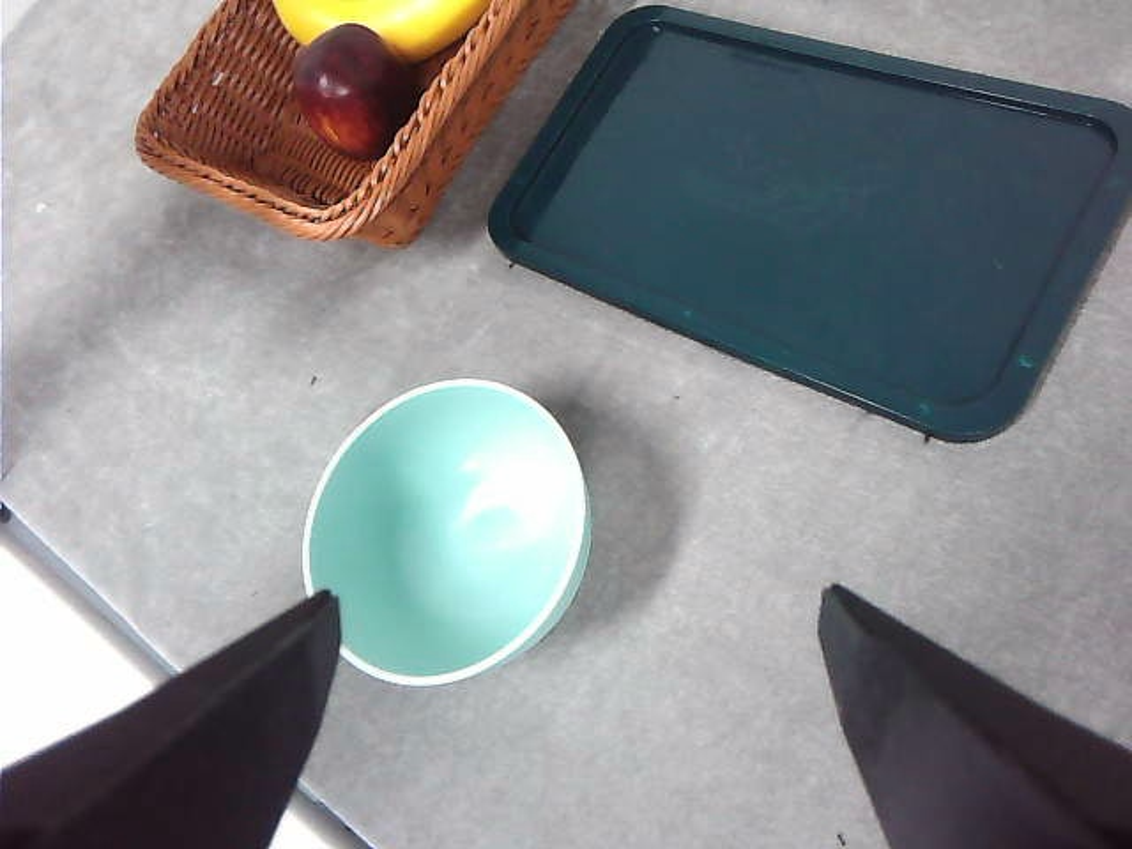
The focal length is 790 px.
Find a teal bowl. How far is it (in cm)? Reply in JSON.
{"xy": [446, 529], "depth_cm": 36.4}
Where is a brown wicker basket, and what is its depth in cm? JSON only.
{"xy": [250, 142], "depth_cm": 49.0}
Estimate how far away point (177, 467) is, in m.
0.435
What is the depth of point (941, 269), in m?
0.333
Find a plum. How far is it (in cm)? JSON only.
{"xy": [351, 85], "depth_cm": 41.0}
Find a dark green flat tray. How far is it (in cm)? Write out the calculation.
Location: (823, 213)
Opposite edges: (571, 81), (1086, 297)
Size in the image = √((1086 − 571)² + (297 − 81)²) = 558 px
Actual size ≈ 27.3 cm
Depth = focal length × actual size ÷ size in the image = 790 × 27.3 ÷ 558 = 38.7 cm
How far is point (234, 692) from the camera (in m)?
0.091
